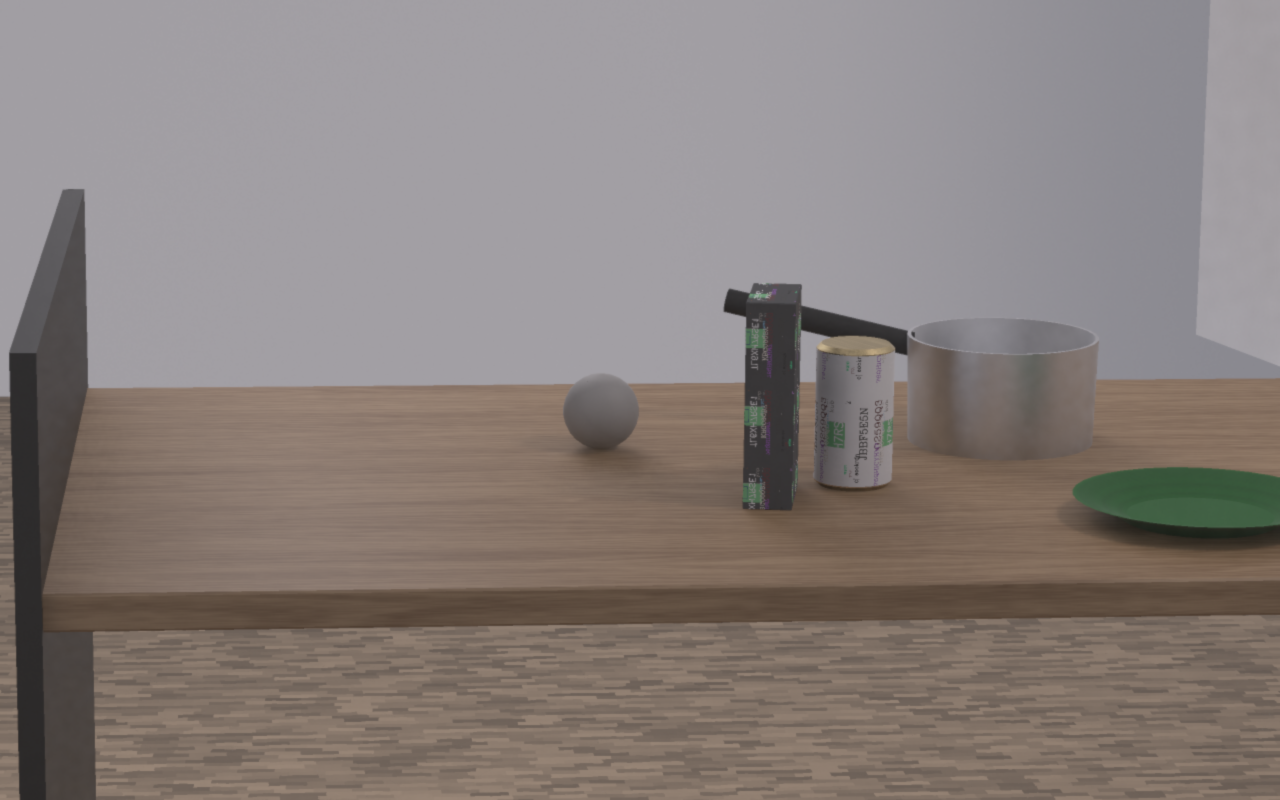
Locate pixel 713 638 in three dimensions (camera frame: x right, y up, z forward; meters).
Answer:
(0.117, -0.378, 6.064)

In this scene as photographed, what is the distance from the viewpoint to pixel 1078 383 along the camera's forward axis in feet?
10.995

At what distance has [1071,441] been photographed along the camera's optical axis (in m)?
3.360

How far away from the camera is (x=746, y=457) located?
314.4 centimetres

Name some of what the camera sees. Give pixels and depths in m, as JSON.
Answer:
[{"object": "pot", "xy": [982, 385], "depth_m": 3.328}, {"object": "plate", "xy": [1187, 500], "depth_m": 3.185}]

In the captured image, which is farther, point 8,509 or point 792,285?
point 8,509

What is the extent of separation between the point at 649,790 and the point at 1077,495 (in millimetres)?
2246

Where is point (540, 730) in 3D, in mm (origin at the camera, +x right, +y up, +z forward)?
(-145, -482, 5571)

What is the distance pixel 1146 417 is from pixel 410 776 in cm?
205.9

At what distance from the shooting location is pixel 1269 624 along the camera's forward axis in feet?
20.291

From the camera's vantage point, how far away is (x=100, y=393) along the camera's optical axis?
140.45 inches

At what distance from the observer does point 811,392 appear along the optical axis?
11.840 feet

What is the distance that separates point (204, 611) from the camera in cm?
288.1

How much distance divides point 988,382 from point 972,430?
0.046 m

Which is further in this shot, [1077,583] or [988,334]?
[988,334]

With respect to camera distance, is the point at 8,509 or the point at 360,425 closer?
the point at 360,425

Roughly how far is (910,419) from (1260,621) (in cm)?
292.4

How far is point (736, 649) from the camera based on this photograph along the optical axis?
600.4cm
